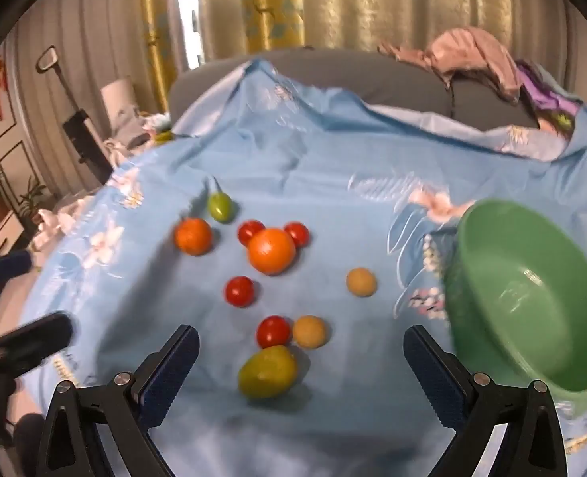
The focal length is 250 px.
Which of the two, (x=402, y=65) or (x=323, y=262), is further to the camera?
(x=402, y=65)

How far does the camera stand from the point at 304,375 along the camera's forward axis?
0.164 metres

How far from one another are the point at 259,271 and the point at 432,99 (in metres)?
0.555

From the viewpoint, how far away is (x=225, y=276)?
243 millimetres

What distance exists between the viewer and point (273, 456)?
0.352 ft

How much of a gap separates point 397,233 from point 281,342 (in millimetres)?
174

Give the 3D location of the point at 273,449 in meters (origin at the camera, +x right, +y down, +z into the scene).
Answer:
(-0.014, 0.129, 0.110)

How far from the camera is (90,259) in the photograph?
274 mm

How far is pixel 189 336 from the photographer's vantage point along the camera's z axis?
94mm

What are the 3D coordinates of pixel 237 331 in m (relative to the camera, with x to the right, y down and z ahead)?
(-0.049, 0.080, 0.198)

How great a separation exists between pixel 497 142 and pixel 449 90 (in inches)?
6.74

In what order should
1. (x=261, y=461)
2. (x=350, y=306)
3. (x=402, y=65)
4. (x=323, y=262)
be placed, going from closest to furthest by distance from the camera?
(x=261, y=461) < (x=350, y=306) < (x=323, y=262) < (x=402, y=65)

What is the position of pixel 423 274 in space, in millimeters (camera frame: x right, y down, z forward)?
(112, 30, 190)

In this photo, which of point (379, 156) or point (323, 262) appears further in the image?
point (379, 156)

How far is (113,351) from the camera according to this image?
0.516 feet

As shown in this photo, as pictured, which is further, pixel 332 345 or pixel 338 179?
pixel 338 179

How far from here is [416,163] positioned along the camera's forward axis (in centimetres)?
38.5

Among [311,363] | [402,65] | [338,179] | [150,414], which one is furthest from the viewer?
[402,65]

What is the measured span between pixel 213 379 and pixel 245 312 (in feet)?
0.225

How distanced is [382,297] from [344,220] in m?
0.110

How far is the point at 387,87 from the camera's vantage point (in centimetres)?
46.3

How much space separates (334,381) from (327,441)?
0.163 feet

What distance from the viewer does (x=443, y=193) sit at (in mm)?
301
